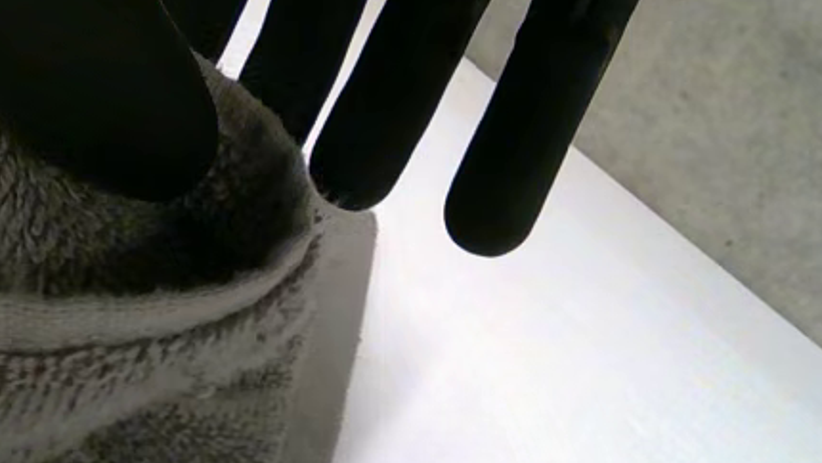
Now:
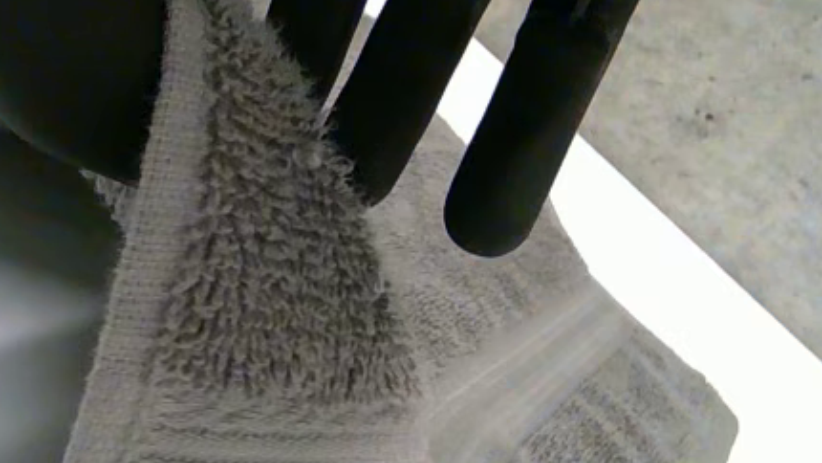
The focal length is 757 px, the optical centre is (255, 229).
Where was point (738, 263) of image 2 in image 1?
[634, 176]
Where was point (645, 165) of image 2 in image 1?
hidden
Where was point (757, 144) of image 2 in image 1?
[641, 63]
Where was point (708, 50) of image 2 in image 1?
out of view
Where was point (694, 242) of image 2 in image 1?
[594, 161]
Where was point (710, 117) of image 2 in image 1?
hidden
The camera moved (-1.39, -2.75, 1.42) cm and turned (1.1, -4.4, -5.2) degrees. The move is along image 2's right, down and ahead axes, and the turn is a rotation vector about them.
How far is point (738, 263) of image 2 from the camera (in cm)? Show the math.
In image 1: (634, 176)
Lens distortion: small
With the camera's turn undone = (634, 176) rotated by (-1.1, 4.4, 5.2) degrees = (712, 227)
Shift in y = 227 - 263 = -36 px
Pixels from centre = 227 - 229 = -2 px
Depth = (focal length * move down - pixels from centre * move ahead) / shift = (757 * (-2.75) - (-2) * 1.42) / (-36) = (-2081.75 - (-2.84)) / (-36) = -2078.91 / (-36) = 57.7 cm
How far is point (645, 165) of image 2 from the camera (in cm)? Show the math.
In image 1: hidden, so can't triangulate
Depth ≈ 62.4 cm
